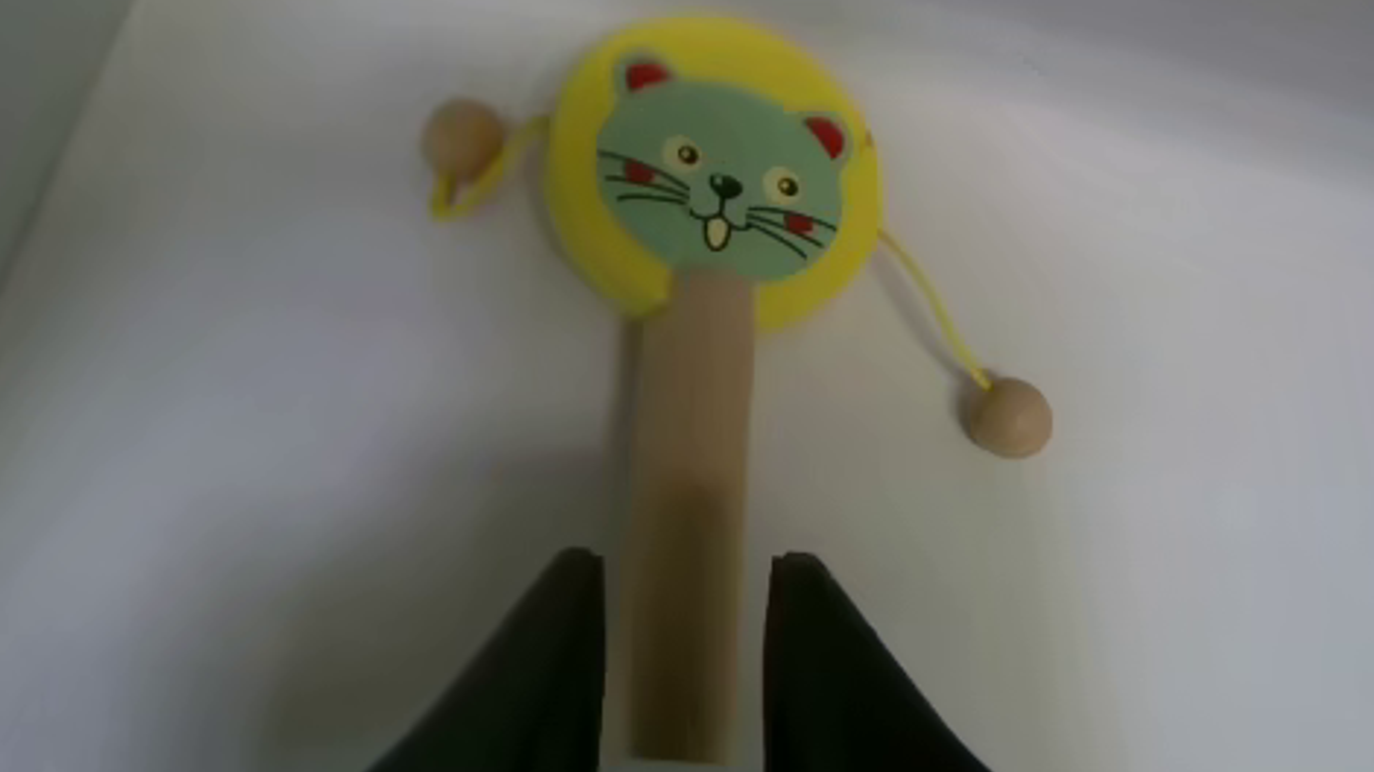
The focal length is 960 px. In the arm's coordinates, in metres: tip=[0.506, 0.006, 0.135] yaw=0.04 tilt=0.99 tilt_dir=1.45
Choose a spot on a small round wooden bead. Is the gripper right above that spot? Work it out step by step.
Small round wooden bead: pixel (1010, 416)
Spot straight below the gripper: (617, 614)
Offset right in the picture ≈ 0.065 m
Offset up in the picture ≈ 0.035 m
Picture right, in the arm's axes = (cos(yaw), sin(yaw)) = (cos(0.04), sin(0.04)) = (0.999, 0.040)
Picture up, in the arm's axes = (-sin(yaw), cos(yaw)) = (-0.040, 0.999)
Move = offset right × picture right + offset up × picture up = 0.065 × (0.999, 0.040) + 0.035 × (-0.040, 0.999) = (0.064, 0.038) m
New position = tip + move = (0.506, 0.006) + (0.064, 0.038) = (0.570, 0.044) m
Distance to move = √(0.064² + 0.038²) = 0.074 m
Lined up (within 0.02 m)? 0.074 ≥ 0.02, so no
